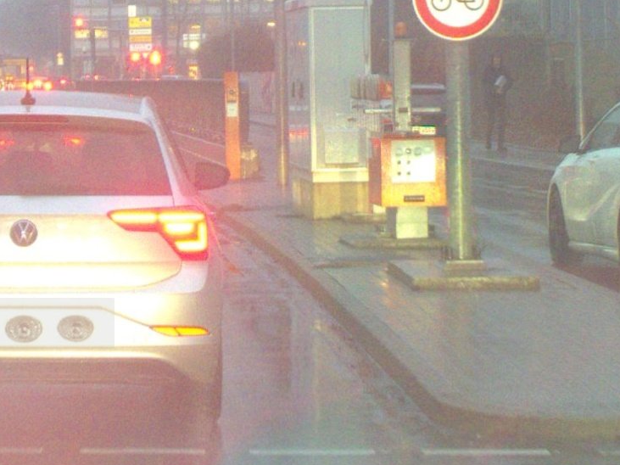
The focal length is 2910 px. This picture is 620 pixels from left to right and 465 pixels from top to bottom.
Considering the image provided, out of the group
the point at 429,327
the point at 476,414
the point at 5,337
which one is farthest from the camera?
the point at 429,327

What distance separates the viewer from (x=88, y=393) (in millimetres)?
11611

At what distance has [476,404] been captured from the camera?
1264 cm

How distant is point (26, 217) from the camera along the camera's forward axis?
11617 mm

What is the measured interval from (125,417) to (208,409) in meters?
0.34

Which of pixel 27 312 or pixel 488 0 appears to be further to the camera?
pixel 488 0

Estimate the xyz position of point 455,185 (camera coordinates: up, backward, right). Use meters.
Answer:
(0.37, -22.95, 1.15)

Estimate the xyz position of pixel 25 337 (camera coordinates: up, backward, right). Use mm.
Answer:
(-416, -11559, -1133)

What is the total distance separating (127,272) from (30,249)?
41 cm

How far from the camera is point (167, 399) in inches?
460

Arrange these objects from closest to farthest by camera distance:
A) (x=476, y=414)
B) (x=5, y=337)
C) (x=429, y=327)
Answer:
(x=5, y=337) < (x=476, y=414) < (x=429, y=327)

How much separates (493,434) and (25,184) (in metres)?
2.27

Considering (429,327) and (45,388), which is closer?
(45,388)

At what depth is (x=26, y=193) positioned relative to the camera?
457 inches

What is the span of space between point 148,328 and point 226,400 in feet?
1.38

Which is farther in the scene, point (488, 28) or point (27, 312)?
point (488, 28)

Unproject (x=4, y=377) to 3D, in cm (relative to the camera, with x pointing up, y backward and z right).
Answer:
(-58, -1159, -122)

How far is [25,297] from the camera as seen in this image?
11644mm

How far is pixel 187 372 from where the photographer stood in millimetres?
11594

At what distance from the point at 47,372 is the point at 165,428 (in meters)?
0.52

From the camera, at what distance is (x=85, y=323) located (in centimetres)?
1162

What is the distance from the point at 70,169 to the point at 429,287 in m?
7.81

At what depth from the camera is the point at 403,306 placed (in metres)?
19.2
